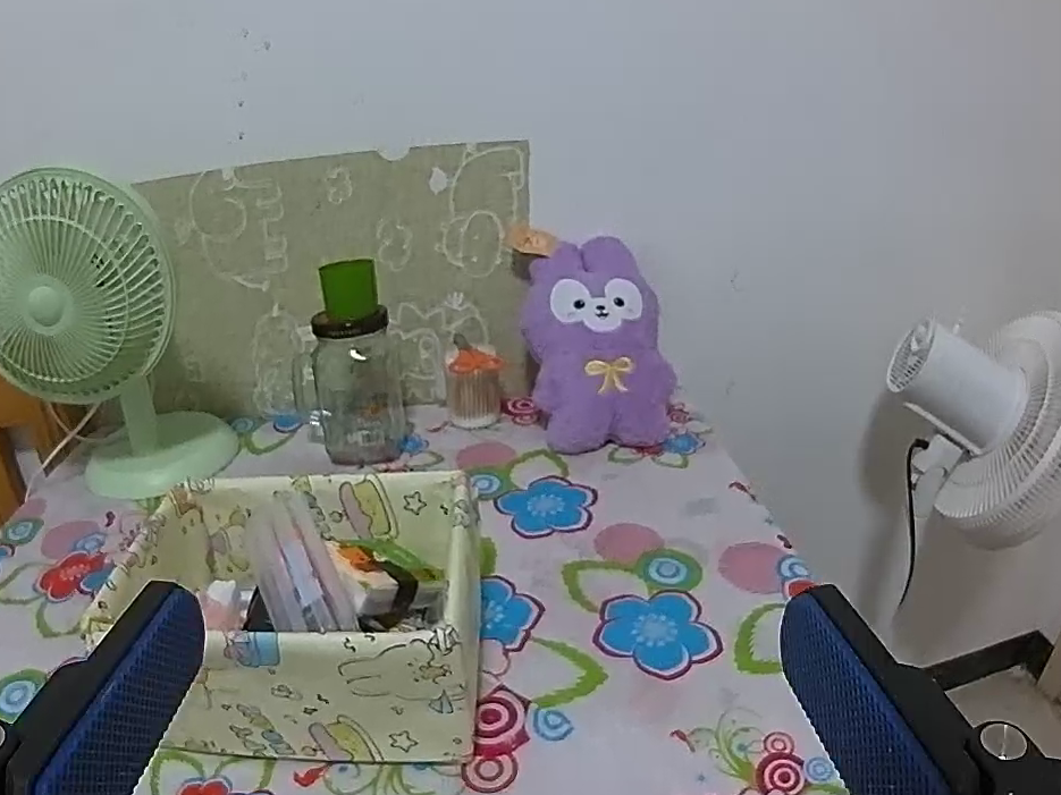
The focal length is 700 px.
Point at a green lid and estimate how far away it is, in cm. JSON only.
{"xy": [347, 286], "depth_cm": 60.9}
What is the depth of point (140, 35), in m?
0.62
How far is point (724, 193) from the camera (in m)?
0.72
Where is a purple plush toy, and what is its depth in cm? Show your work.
Position in the image: (606, 383)
Edges: (534, 356), (657, 336)
Size in the image = √((657 - 534)² + (356 - 336)²) = 125 px
Real size ≈ 12.2 cm
Distance = focal length · real size / size in the image = 700 · 12.2 / 125 = 68.3 cm
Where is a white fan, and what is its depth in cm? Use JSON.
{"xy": [1021, 408], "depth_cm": 60.9}
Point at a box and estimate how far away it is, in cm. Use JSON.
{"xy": [278, 695], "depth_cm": 30.8}
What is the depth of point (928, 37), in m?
0.66
